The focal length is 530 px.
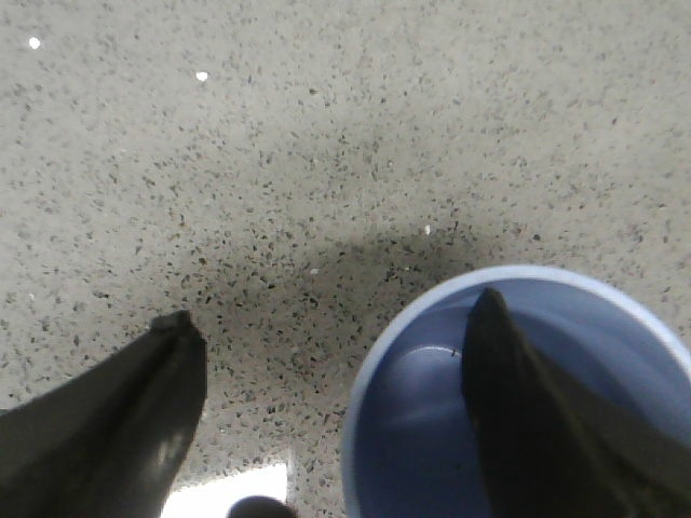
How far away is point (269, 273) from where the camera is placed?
0.715 ft

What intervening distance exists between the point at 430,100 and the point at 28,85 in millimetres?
175

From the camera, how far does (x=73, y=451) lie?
68mm

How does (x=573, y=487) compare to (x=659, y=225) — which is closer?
(x=573, y=487)

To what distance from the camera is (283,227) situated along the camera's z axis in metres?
0.222

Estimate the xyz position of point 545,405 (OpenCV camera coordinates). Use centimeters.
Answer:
(3.1, 2.7, 8.4)

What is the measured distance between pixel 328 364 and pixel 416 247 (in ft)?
0.196

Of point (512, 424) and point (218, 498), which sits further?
point (218, 498)

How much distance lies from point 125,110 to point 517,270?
183 mm

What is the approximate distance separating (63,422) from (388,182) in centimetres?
17.3

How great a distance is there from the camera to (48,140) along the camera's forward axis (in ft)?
0.743

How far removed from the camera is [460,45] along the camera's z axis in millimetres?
242

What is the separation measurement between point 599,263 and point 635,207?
0.099 feet

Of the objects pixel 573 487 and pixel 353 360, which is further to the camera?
pixel 353 360

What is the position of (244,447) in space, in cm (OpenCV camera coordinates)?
(-3.9, 8.1, 20.4)

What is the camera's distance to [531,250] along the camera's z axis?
0.223 m

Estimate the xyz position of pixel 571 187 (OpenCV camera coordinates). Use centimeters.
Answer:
(9.7, -2.1, 23.0)

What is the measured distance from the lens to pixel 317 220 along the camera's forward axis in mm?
223

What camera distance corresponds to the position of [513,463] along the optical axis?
0.095 metres

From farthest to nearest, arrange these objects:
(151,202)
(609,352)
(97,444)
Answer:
(151,202) > (609,352) > (97,444)

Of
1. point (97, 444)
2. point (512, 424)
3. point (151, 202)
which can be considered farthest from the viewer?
point (151, 202)

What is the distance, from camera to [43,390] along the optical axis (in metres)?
0.206
